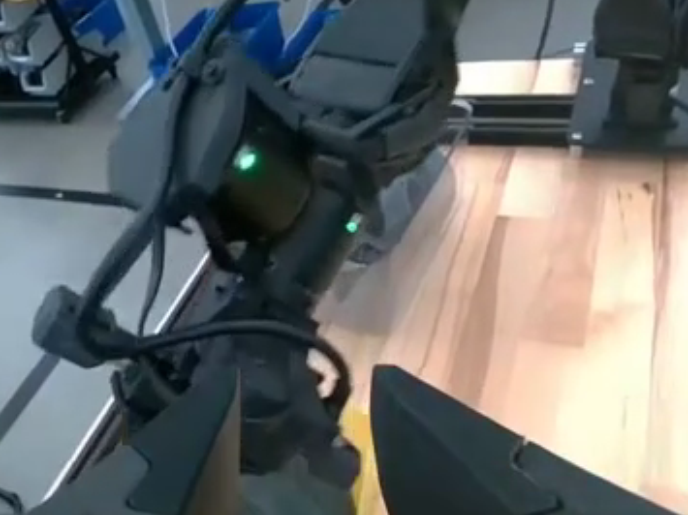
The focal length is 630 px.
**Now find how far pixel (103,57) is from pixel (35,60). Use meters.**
0.44

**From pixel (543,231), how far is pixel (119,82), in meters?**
3.11

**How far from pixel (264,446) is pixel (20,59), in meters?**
3.13

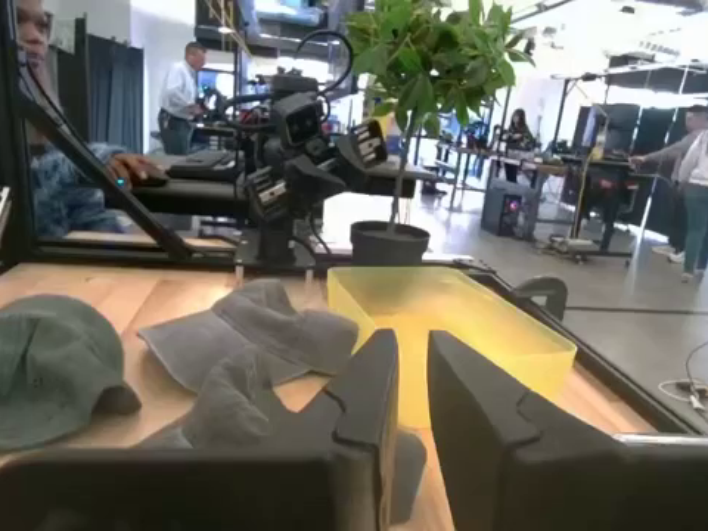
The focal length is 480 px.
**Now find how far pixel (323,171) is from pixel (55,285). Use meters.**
0.39

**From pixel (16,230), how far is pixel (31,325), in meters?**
0.35

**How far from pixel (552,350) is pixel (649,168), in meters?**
4.46

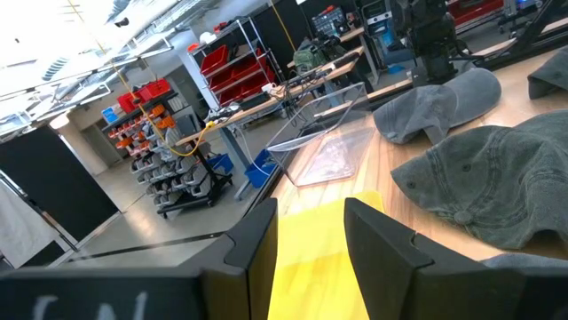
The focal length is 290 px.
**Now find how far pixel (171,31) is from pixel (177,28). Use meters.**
0.11

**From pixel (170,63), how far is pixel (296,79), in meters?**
3.71

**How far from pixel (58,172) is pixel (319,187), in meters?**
5.10

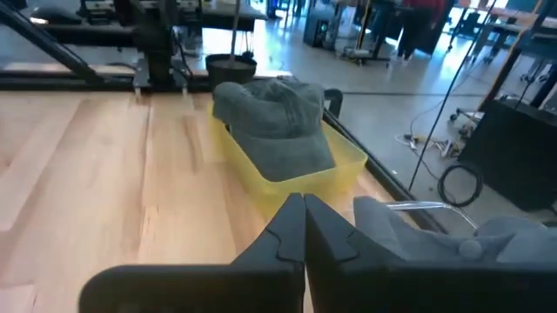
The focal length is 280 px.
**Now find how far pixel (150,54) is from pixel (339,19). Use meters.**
4.52

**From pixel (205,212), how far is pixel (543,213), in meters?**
2.51

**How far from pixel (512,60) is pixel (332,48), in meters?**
2.61

